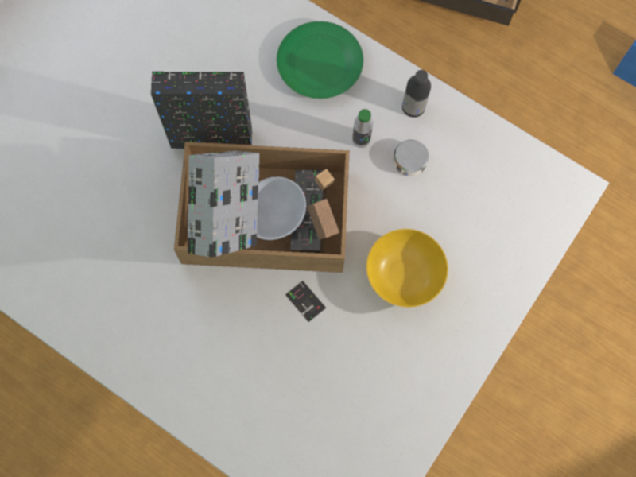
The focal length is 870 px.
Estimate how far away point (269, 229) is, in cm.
200.3
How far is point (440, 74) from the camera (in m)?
3.249
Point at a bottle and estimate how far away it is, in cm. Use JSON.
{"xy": [416, 95], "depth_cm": 206.1}
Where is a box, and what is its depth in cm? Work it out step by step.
Location: (203, 106)
Endpoints: (157, 110), (249, 110)
Apparent span = 249 − 157 = 92 px
Physical span ≈ 20.4 cm
Distance from the camera = focal length × physical span ÷ apparent span = 870 × 20.4 ÷ 92 = 192.9 cm
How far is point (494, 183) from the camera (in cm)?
212.3
